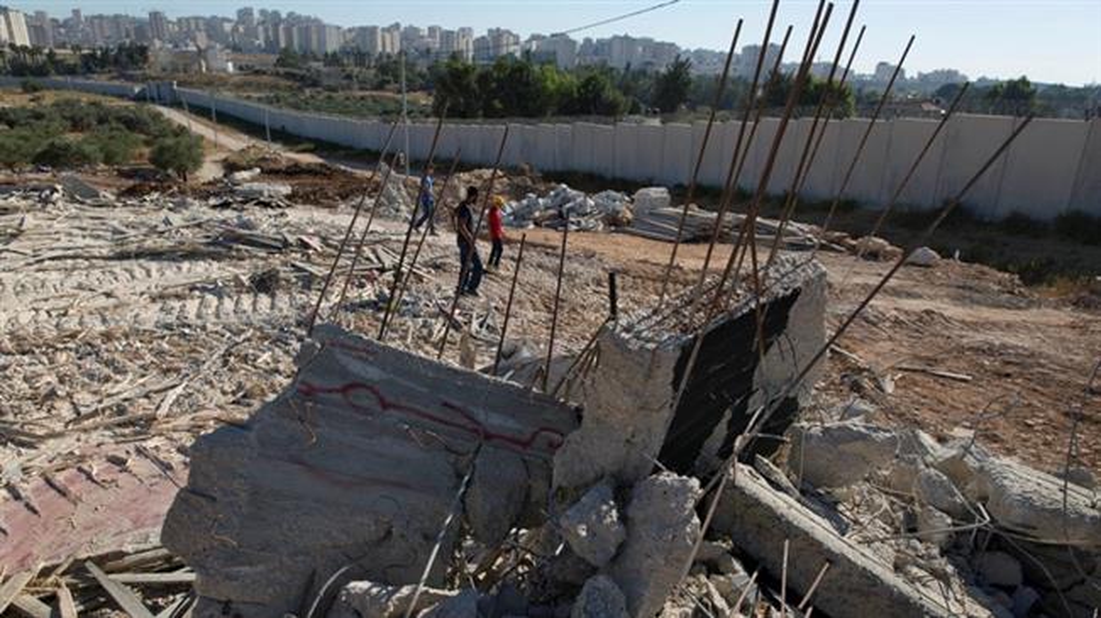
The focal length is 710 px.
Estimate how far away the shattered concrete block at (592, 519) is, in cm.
294.9
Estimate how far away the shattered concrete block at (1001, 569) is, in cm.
410.7
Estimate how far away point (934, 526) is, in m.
4.13
